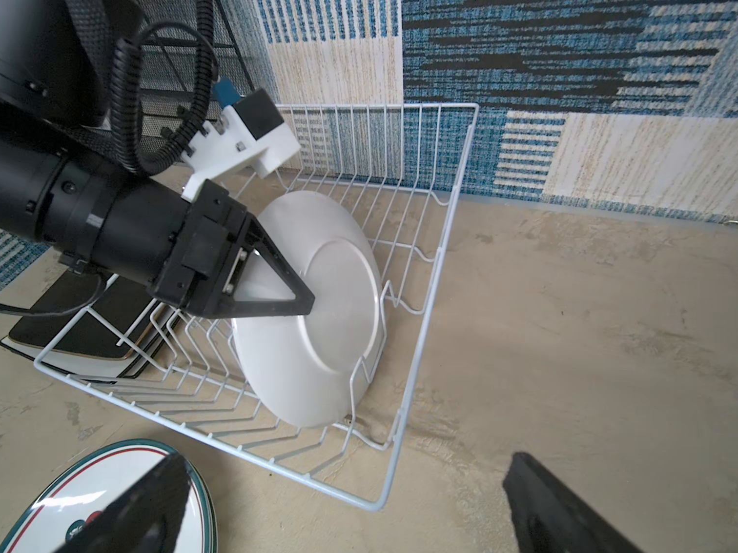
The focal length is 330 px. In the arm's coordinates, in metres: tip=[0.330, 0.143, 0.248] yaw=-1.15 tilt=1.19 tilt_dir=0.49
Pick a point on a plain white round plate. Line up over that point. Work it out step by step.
Plain white round plate: pixel (332, 329)
Going straight down, the gripper lands at: (393, 551)
Offset right in the image ≈ -0.032 m
Offset up in the image ≈ 0.132 m
Image right, in the arm's axes = (cos(yaw), sin(yaw)) = (cos(-1.15), sin(-1.15)) = (0.408, -0.913)
Image up, in the arm's axes = (-sin(yaw), cos(yaw)) = (0.913, 0.408)
Move = offset right * image right + offset up * image up = -0.032 * (0.408, -0.913) + 0.132 * (0.913, 0.408) = (0.107, 0.083) m
Goal = tip + move = (0.330, 0.143) + (0.107, 0.083) = (0.437, 0.226) m
Distance to move = sqrt(0.107^2 + 0.083^2) = 0.135 m
Already lined up (within 0.02 m)? 0.135 >= 0.02, so no
